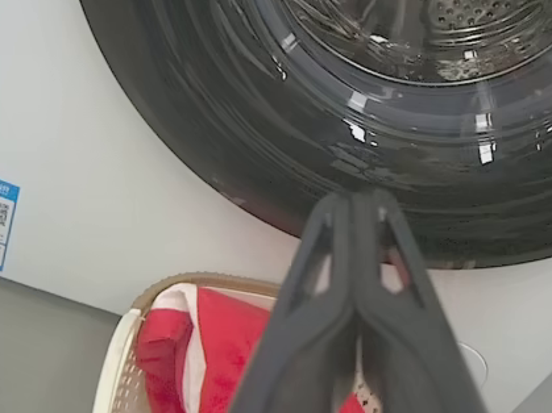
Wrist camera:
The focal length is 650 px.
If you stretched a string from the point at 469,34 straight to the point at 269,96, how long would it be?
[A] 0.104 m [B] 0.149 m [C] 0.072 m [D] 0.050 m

B

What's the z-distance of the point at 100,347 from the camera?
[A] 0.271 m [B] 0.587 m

B

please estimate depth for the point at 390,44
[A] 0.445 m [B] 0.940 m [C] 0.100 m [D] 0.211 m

A

